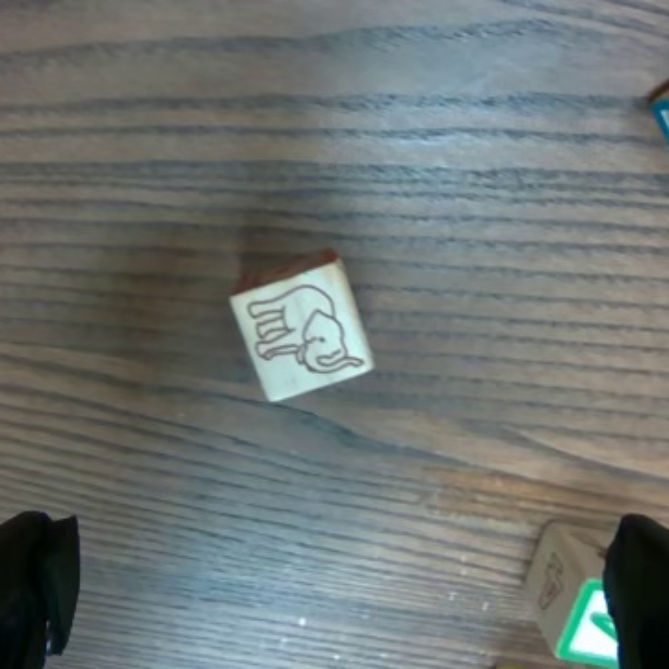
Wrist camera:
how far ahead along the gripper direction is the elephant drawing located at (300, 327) approximately 6.9 cm
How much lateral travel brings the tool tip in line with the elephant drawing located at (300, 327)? left by 0.4 cm
